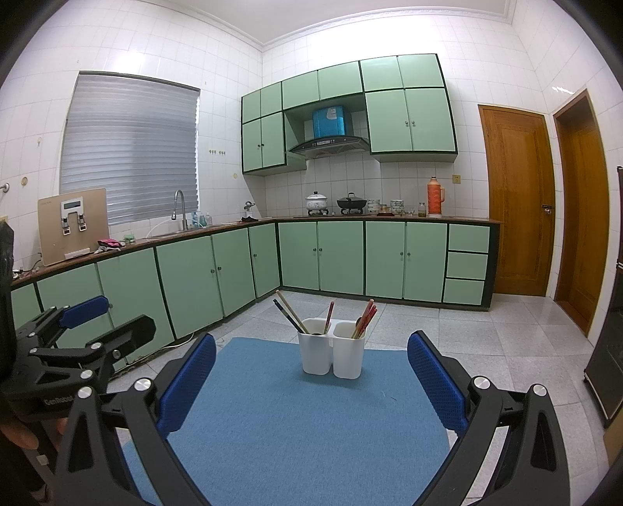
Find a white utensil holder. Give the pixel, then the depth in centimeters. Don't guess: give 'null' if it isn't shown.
[337, 351], 49 cm
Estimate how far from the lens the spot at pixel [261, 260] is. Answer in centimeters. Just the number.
227
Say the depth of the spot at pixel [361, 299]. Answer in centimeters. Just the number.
222
